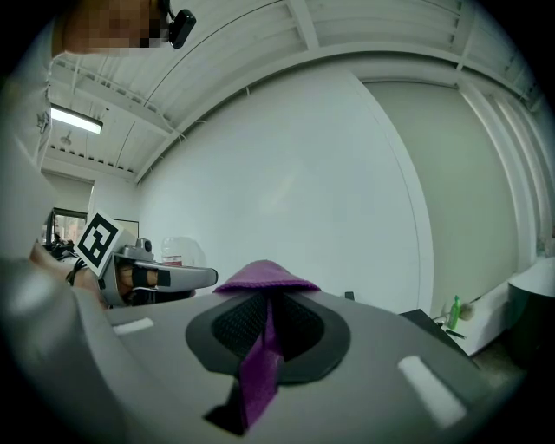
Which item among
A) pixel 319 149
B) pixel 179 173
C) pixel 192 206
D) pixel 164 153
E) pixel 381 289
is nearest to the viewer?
pixel 381 289

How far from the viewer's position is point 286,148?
32.57 inches

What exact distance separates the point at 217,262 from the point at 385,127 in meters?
1.511

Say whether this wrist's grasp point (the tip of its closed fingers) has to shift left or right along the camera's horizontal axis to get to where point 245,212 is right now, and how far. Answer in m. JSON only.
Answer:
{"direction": "left", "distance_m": 0.216}

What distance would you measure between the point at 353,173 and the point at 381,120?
457 mm

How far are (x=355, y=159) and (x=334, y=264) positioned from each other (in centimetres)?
60.4

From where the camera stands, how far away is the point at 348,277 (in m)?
0.607

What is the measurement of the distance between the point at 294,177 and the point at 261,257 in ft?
1.772

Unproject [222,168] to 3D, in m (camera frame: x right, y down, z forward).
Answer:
(-0.482, -0.445, 1.044)

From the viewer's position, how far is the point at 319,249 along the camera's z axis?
0.683 metres

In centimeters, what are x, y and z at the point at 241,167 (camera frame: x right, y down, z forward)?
(-28.4, -40.5, 95.8)

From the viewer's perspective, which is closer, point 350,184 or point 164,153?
point 350,184

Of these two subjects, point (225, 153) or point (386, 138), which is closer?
point (386, 138)

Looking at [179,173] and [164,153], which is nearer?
[179,173]

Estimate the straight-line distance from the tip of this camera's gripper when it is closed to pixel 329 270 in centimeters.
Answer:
64.9

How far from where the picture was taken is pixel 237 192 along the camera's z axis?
94.4cm

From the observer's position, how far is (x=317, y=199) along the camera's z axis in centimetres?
71.5

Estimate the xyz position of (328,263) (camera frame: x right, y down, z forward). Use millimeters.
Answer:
(268, 232, 657)

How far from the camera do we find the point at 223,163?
41.32 inches

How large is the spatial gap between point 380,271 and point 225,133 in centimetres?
162.9

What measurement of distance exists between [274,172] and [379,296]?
0.959 m

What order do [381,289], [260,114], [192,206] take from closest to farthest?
1. [381,289]
2. [260,114]
3. [192,206]

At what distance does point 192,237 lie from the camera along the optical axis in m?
1.107

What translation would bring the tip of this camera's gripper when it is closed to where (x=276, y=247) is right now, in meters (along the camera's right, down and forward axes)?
(-0.004, 0.113, 0.671)

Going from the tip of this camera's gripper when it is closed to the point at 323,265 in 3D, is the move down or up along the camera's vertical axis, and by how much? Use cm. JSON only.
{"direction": "down", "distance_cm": 19.5}

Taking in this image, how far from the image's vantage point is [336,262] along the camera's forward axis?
641 mm

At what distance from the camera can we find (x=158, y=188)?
1.647 metres
